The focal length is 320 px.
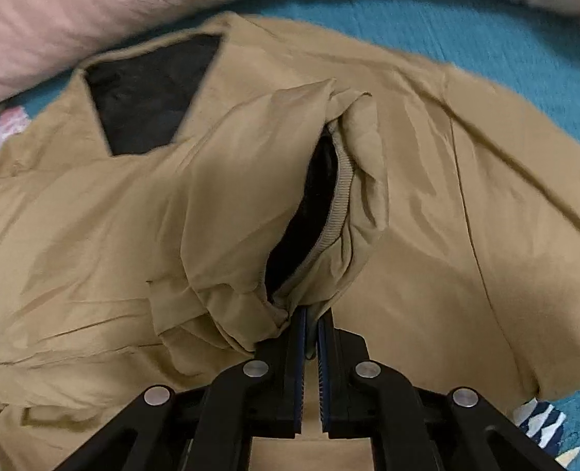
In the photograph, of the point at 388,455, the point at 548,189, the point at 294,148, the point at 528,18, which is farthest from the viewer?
the point at 528,18

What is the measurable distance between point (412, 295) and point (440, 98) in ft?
0.388

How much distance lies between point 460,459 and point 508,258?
0.140 metres

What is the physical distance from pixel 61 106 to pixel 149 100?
0.352 feet

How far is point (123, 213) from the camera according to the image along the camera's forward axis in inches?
6.05

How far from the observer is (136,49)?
0.212 m

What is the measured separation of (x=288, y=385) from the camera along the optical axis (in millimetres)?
71

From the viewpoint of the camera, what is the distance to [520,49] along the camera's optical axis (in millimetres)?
191

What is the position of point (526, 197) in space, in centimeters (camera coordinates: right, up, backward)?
(14.0, 2.2, -14.8)

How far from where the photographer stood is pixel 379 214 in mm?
83

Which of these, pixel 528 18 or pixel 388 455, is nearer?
pixel 388 455

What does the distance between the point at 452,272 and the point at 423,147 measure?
73mm

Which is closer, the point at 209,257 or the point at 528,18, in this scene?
the point at 209,257

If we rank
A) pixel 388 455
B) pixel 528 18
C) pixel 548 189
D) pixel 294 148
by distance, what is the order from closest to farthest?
pixel 388 455 → pixel 294 148 → pixel 548 189 → pixel 528 18

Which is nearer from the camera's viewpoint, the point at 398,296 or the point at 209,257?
the point at 209,257

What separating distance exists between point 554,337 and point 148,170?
25.4cm

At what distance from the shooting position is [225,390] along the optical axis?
65 millimetres

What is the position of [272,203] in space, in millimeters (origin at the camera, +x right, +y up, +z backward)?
(-4, 8, -73)

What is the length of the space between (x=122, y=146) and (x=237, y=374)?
19.4 cm

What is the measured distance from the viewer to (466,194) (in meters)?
0.158

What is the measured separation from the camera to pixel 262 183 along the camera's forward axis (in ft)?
0.243

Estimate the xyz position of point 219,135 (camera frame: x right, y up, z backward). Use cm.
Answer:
(-2.0, 2.7, -8.2)

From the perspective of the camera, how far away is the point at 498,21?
198mm
